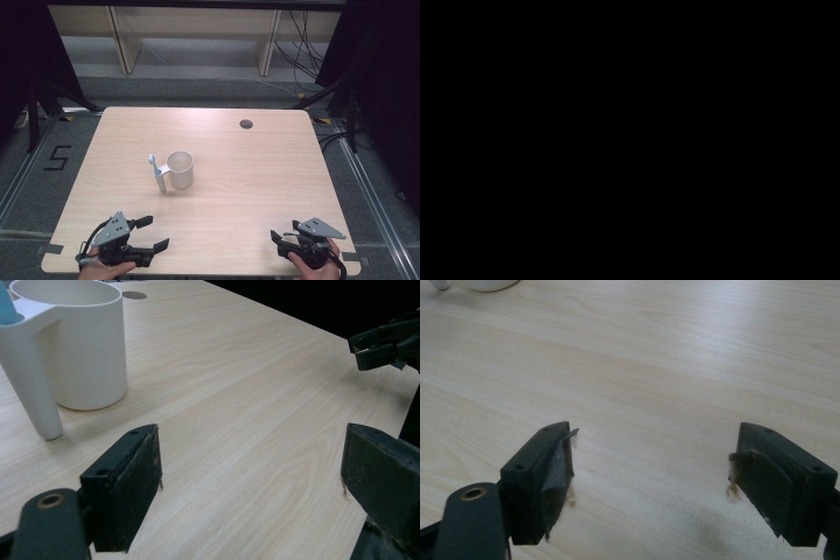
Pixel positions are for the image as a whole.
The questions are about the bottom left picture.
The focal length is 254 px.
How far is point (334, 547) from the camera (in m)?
0.181
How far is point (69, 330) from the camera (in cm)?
18.1
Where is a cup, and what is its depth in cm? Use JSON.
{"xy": [77, 344], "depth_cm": 19.0}
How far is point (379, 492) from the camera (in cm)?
7.7
